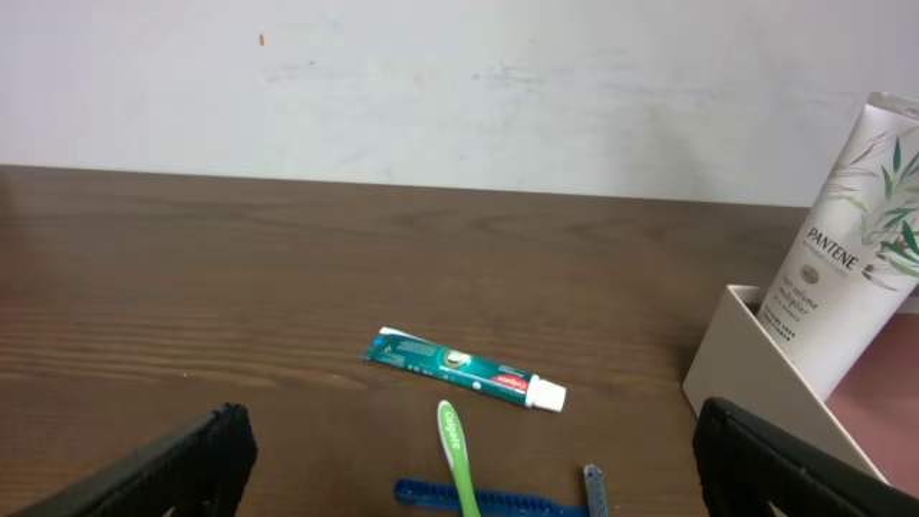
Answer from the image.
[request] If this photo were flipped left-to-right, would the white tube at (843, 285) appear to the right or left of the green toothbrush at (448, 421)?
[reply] left
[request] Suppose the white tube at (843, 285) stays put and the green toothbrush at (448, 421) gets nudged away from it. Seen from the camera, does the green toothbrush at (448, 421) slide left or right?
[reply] left
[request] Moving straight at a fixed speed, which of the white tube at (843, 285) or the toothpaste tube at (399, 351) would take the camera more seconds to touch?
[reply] the toothpaste tube
